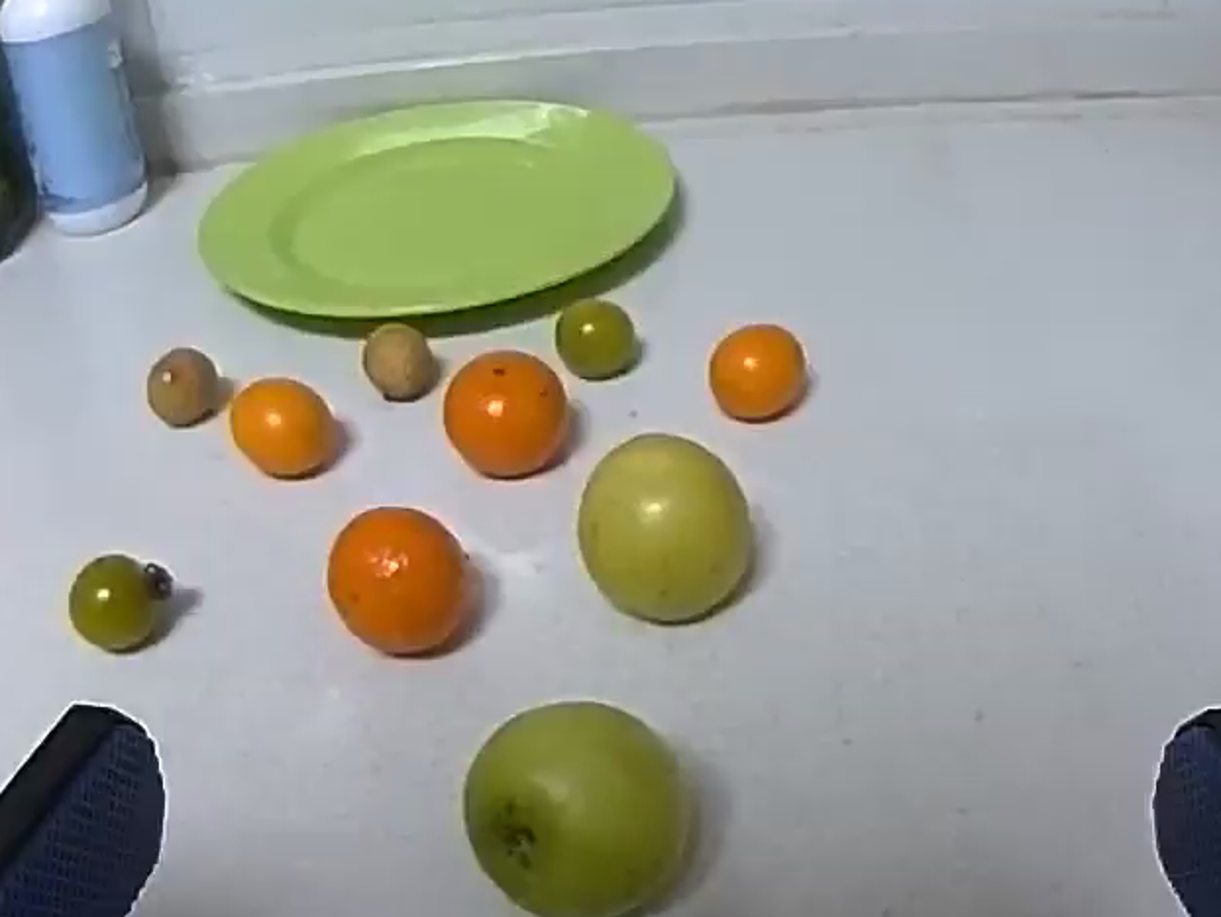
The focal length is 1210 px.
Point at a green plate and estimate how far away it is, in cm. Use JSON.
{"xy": [440, 203], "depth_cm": 57.3}
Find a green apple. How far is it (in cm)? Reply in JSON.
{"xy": [582, 806], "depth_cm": 23.8}
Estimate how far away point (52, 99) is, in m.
0.536
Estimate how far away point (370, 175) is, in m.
0.598
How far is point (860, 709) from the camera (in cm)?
30.8
